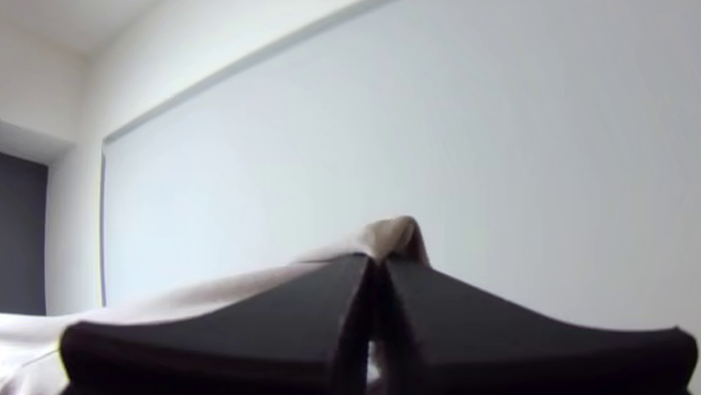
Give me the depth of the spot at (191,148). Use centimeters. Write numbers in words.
One hundred seven centimetres.
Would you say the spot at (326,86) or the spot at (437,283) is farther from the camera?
The spot at (326,86).
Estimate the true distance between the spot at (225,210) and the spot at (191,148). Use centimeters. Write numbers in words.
Twenty-one centimetres.
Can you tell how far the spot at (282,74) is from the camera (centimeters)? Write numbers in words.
Ninety-five centimetres.
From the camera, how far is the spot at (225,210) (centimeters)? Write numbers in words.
Ninety-seven centimetres.
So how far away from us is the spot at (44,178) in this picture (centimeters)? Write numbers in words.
One hundred sixty centimetres.
